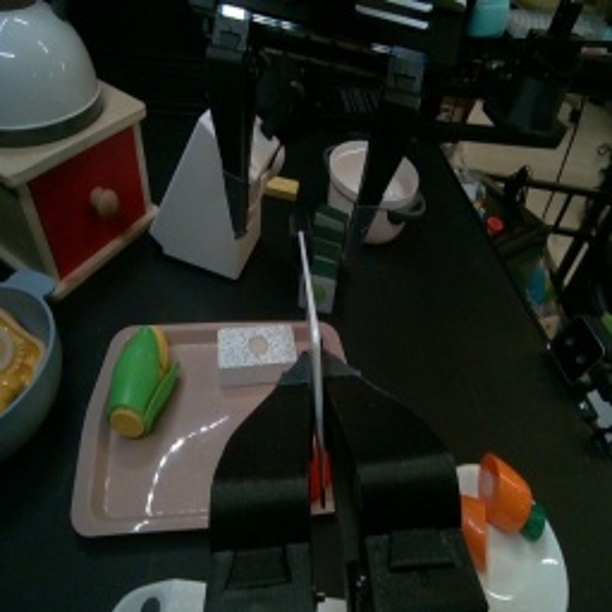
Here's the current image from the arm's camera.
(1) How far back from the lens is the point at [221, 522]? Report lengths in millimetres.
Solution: 70 mm.
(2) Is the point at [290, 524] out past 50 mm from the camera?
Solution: Yep.
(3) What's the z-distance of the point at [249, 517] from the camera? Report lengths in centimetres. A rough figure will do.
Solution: 7 cm.
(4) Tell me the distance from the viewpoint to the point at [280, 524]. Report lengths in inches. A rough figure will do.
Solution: 3 in.
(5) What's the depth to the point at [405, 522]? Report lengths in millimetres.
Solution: 72 mm.
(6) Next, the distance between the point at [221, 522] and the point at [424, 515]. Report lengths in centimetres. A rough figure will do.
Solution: 4 cm.
